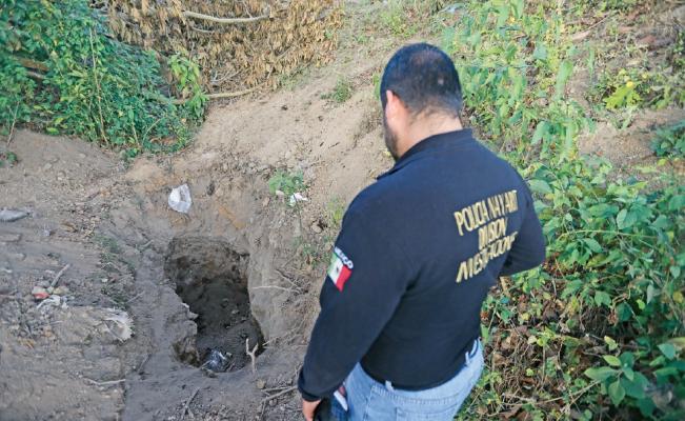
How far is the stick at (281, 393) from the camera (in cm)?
294.7
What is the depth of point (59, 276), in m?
3.321
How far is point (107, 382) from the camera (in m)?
2.859
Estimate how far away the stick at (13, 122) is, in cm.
416.0
